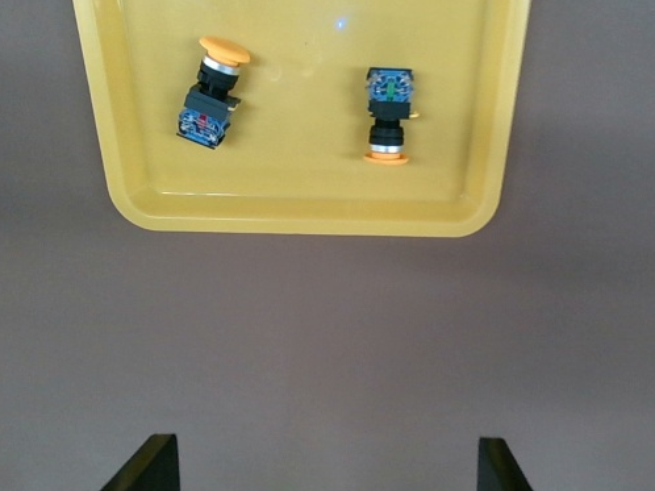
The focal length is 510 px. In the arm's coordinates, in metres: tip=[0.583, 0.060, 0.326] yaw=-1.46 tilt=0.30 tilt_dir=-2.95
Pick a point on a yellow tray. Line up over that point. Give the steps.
Yellow tray: pixel (321, 13)
Where the gripper would land: (341, 184)
Error right in the picture ≈ -0.012 m
Error up in the picture ≈ 0.140 m
Picture right, in the arm's axes = (cos(yaw), sin(yaw)) = (cos(-1.46), sin(-1.46)) = (0.111, -0.994)
Picture up, in the arm's axes = (-sin(yaw), cos(yaw)) = (0.994, 0.111)
Move = error right × picture right + error up × picture up = -0.012 × (0.111, -0.994) + 0.140 × (0.994, 0.111) = (0.138, 0.027) m
Goal = tip + move = (0.583, 0.060) + (0.138, 0.027) = (0.721, 0.087) m
Distance to move = √(0.138² + 0.027²) = 0.141 m
Already lined up (within 0.02 m)? 0.141 ≥ 0.02, so no
